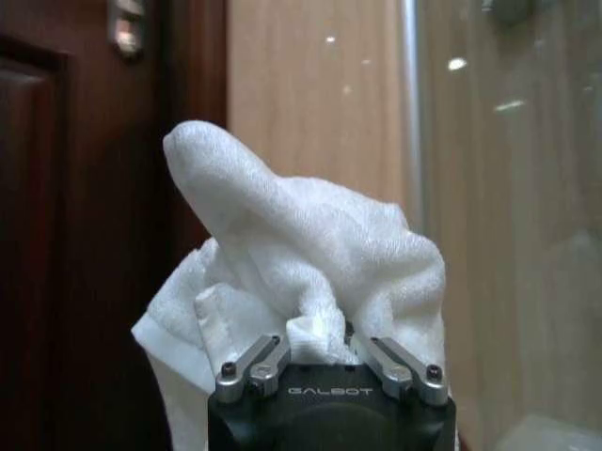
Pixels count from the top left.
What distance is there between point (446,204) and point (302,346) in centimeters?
65.4

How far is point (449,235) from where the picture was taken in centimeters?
72.5

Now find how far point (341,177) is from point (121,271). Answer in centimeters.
41.3

